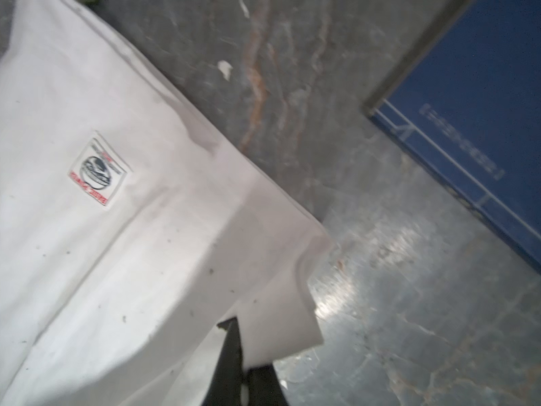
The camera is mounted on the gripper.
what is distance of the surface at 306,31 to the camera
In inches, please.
From the lens, the surface at 306,31 is about 5.2 in away.
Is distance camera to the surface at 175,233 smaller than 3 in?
No.
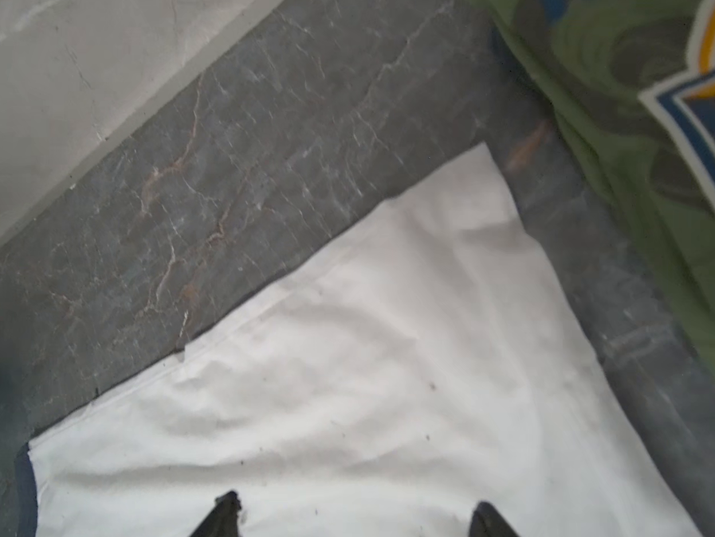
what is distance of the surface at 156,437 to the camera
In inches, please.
From the lens, the surface at 156,437 is about 10.6 in away.
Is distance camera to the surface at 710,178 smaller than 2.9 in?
No.
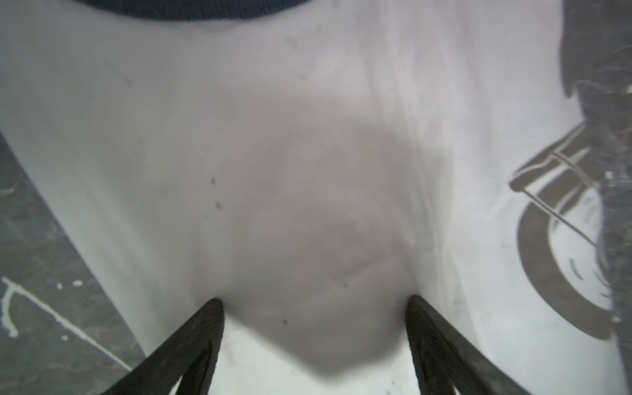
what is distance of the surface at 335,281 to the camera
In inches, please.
From the lens, the surface at 335,281 is about 3.8 in away.
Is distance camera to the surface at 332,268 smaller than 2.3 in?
No.
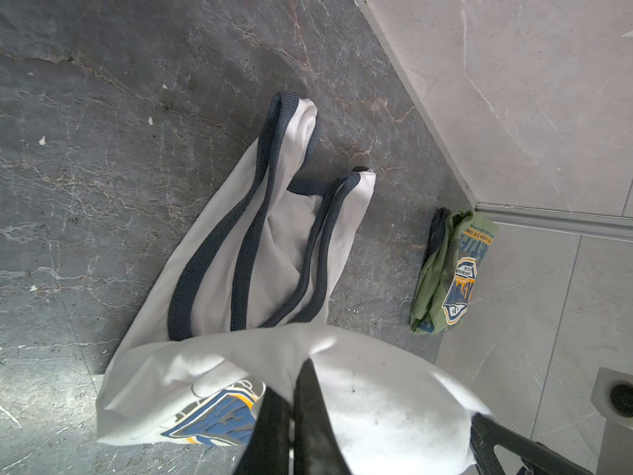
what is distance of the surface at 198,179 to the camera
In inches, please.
From the lens, the surface at 198,179 is about 7.7 in away.
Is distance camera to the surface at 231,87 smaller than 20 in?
Yes.
